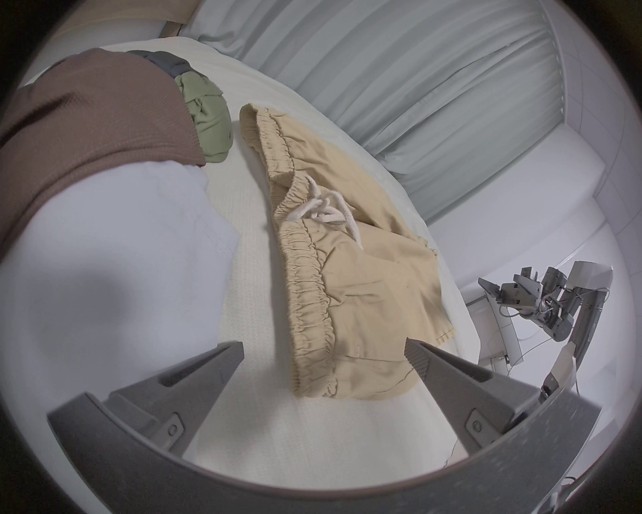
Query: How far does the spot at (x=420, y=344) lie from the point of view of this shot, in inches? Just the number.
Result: 3.0
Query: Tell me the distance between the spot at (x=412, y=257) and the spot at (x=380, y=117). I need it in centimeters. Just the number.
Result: 119.0
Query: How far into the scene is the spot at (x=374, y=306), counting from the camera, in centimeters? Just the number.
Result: 15.5
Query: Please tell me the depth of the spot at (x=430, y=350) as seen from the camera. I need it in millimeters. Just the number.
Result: 68
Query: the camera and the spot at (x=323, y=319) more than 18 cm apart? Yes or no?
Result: No
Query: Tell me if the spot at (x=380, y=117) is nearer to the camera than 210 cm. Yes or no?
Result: Yes
